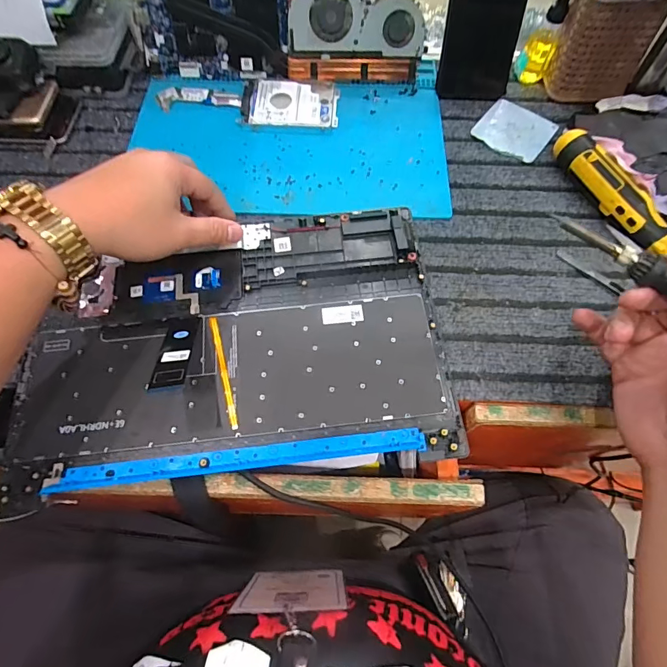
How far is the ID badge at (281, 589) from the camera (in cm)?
39.4
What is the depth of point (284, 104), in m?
0.487
